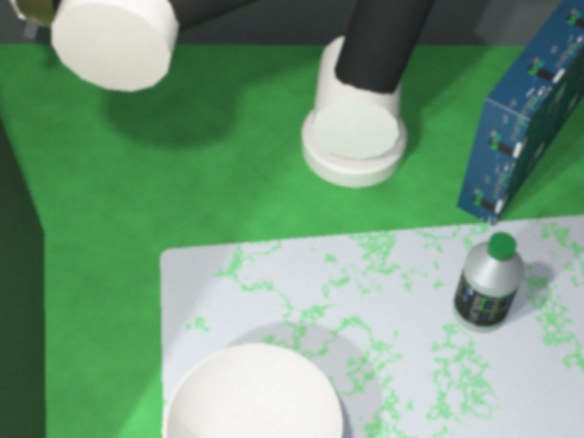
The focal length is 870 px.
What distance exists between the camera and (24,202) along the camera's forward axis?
0.983 metres

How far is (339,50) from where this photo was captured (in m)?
1.076

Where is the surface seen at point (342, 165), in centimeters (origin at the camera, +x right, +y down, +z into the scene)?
(6.4, -6.8, 110.7)

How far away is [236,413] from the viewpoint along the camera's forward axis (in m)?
0.940

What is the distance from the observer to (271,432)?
927mm

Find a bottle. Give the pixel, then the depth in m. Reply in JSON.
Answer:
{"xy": [489, 284], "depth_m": 0.926}

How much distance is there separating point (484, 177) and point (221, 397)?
0.404 m

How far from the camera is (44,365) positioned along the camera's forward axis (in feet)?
3.195

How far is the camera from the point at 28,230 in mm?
987

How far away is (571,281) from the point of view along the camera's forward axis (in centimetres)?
104.6

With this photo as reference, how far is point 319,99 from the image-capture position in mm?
1052

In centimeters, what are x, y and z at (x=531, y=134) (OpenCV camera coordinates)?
(27.8, -9.8, 99.5)
